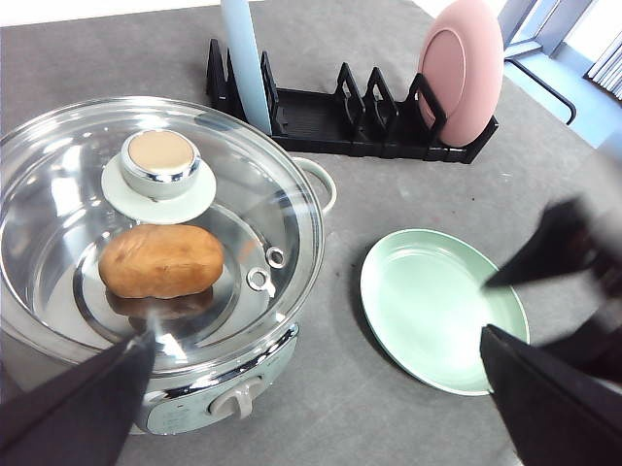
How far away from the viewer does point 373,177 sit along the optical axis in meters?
0.63

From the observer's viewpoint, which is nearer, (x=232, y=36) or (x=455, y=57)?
(x=232, y=36)

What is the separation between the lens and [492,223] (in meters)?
0.64

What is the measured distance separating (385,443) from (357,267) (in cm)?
19.2

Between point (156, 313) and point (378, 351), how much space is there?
223mm

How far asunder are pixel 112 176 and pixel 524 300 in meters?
0.50

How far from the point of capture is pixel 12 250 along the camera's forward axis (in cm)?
30.5

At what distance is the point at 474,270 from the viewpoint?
564mm

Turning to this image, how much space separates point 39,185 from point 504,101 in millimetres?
823

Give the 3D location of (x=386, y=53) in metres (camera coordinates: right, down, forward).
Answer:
(0.122, -0.348, 0.862)

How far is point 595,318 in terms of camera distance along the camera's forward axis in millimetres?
269

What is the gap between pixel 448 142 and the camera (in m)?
0.66

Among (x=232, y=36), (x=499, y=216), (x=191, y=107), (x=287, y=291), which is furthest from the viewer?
(x=499, y=216)

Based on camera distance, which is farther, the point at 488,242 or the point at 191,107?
the point at 488,242

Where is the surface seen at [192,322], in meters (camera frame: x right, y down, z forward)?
(-0.115, 0.080, 0.390)

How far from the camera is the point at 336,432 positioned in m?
0.40

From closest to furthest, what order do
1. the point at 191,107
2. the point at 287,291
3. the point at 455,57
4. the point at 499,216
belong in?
the point at 287,291, the point at 191,107, the point at 455,57, the point at 499,216

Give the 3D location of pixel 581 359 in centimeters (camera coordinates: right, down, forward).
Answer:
(15.4, 7.6, 26.4)

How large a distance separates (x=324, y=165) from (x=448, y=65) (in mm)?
220

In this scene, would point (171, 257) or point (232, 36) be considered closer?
point (171, 257)

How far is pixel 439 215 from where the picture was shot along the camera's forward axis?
61.9 cm

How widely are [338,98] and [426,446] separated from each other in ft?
1.60

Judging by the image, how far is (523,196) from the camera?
69.9cm
